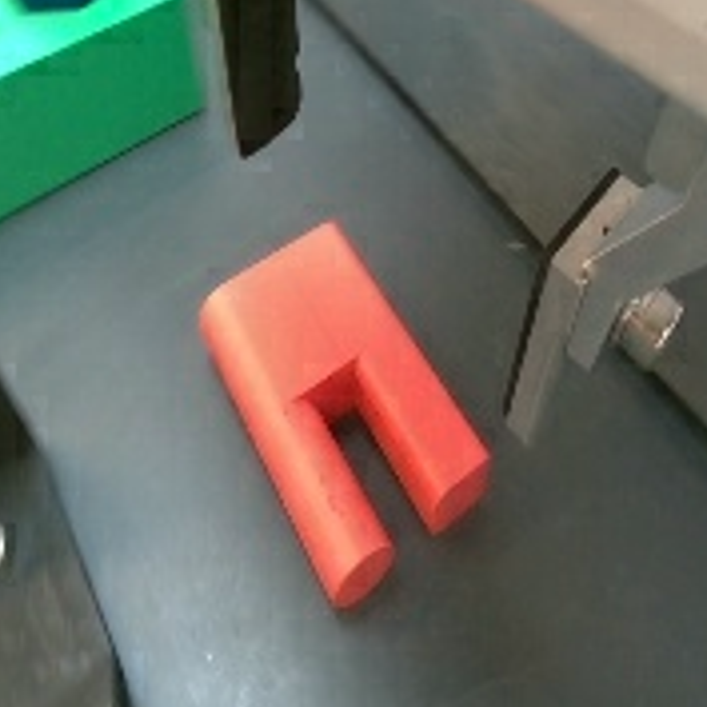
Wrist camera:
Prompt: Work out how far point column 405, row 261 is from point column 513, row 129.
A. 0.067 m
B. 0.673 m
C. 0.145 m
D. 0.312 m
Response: A

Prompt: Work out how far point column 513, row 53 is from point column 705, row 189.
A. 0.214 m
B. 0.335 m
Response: A

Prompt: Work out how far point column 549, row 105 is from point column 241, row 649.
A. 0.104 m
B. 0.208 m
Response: B

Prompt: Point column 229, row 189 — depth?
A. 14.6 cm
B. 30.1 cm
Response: B

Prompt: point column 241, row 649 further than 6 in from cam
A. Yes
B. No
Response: A

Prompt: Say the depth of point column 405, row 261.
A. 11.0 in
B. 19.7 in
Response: A

